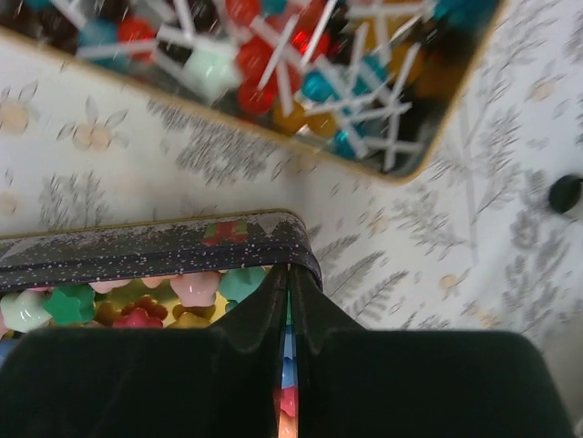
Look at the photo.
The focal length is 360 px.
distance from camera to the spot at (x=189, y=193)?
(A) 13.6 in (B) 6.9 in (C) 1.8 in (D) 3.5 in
B
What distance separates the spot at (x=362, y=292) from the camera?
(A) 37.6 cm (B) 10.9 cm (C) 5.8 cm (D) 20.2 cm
D
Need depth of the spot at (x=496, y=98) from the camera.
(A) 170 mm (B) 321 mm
A
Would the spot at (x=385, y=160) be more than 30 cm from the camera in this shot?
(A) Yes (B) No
B
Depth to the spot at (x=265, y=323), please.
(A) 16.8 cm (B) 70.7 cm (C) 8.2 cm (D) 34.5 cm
C
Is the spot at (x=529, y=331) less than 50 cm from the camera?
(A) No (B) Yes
B
